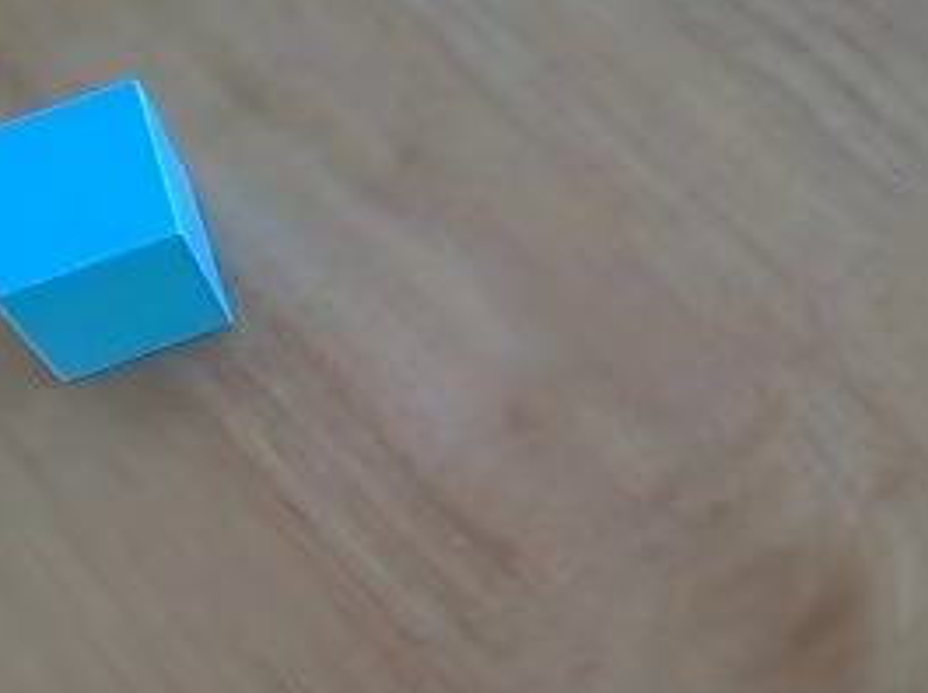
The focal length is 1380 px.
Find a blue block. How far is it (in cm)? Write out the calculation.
Pixel: (99, 260)
Opposite edges: (44, 111), (132, 358)
Span in pixels = √((132 − 44)² + (358 − 111)²) = 262 px
True span ≈ 4.1 cm
Distance from the camera = focal length × true span / span in pixels = 1380 × 4.1 / 262 = 21.6 cm
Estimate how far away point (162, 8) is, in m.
0.25
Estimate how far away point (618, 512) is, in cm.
20.9
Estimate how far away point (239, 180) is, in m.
0.24
